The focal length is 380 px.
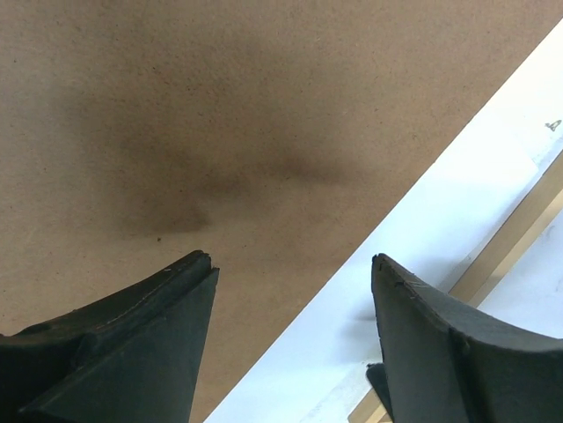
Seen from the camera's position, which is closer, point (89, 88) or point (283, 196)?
point (89, 88)

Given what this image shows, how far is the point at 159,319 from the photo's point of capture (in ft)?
0.324

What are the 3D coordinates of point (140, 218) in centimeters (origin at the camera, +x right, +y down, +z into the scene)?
(-5.6, 0.3, 15.6)

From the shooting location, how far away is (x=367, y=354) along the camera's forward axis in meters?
0.273

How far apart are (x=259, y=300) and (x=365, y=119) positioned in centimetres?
10.8

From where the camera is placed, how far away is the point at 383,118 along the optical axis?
16.4 centimetres

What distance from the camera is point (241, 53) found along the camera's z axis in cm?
13.2

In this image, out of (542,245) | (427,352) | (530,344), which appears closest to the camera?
(530,344)

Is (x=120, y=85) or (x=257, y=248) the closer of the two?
(x=120, y=85)

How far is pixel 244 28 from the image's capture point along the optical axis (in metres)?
0.128

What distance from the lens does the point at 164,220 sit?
0.524ft

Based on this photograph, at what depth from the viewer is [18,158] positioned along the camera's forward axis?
13.0 cm

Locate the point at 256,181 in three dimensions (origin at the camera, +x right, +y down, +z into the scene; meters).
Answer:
(-0.010, -0.013, 0.162)

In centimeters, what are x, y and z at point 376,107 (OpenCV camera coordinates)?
(4.0, -4.4, 16.0)

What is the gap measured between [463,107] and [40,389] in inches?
7.22

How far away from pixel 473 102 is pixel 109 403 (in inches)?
7.14

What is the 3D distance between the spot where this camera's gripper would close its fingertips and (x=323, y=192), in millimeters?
42

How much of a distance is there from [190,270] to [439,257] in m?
0.169

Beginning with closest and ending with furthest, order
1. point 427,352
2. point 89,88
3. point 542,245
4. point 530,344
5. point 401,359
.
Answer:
point 530,344, point 427,352, point 401,359, point 89,88, point 542,245

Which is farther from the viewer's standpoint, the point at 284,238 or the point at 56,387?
the point at 284,238

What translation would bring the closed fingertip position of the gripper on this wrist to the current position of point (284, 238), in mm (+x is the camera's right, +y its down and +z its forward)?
(-2, -6, 36)

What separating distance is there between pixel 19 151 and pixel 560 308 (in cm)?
42.0

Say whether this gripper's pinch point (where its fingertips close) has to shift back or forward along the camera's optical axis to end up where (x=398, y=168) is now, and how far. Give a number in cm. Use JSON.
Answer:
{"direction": "forward", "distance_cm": 3.3}

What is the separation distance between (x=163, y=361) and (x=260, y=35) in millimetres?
106

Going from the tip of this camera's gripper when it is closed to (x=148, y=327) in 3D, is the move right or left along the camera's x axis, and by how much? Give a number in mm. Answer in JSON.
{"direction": "left", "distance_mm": 35}

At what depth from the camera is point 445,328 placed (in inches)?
2.93

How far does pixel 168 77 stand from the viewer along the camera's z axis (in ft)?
0.425
